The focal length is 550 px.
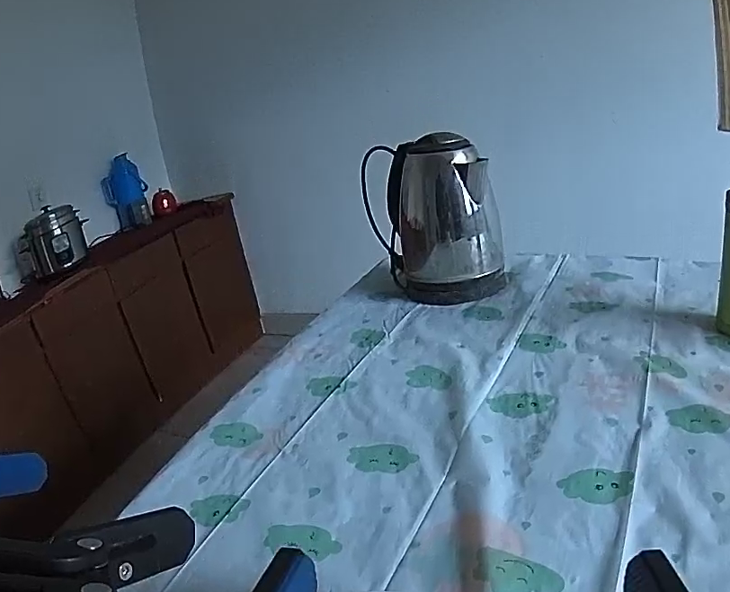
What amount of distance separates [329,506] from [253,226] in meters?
2.380

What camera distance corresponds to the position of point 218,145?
263.0 centimetres

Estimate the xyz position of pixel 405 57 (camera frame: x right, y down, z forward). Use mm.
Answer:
(118, -945, 2038)

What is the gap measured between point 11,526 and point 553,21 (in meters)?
2.597

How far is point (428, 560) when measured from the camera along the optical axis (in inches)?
14.93

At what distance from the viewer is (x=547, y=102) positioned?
1852mm

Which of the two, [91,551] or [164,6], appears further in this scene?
[164,6]

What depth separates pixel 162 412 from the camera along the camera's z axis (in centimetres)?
229.3

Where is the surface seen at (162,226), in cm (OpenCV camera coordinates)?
(-93.3, -34.6, 242.2)

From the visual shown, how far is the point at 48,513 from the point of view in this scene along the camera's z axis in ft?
5.676

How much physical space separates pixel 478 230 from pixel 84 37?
97.64 inches

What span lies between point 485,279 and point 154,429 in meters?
1.896

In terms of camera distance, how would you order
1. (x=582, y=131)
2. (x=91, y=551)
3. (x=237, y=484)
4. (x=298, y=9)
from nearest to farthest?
(x=91, y=551)
(x=237, y=484)
(x=582, y=131)
(x=298, y=9)

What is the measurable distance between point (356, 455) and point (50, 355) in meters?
1.748

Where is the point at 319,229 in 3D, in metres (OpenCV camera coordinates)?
(-0.213, -0.309, 2.542)

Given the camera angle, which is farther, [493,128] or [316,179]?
[316,179]

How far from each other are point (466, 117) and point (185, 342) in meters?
1.524

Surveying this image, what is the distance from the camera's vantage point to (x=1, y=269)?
199.5cm

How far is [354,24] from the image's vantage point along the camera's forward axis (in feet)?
6.803

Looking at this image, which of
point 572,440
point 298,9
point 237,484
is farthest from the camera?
point 298,9

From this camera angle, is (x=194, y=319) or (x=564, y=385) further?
(x=194, y=319)

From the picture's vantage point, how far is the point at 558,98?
1825 millimetres

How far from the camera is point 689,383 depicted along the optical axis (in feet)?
1.679
